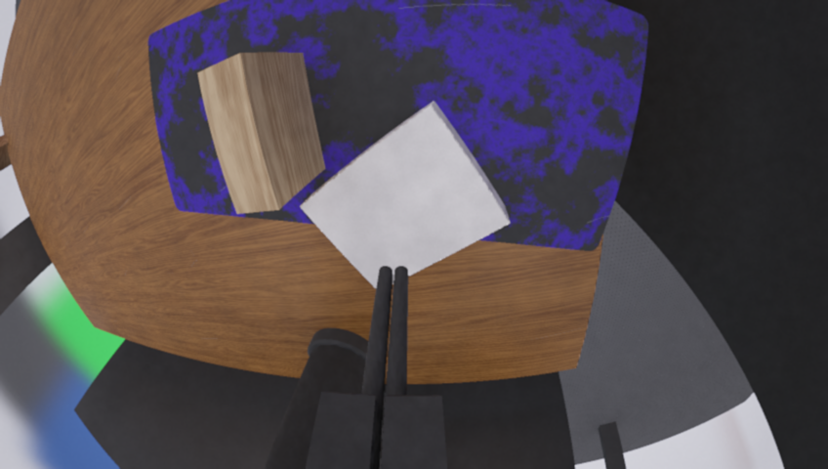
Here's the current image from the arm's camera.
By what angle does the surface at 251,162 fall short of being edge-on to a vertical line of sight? about 90 deg
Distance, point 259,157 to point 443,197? about 12 cm
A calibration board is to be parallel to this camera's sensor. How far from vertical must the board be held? about 58 deg
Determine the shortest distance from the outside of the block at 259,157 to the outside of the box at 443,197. about 1 cm
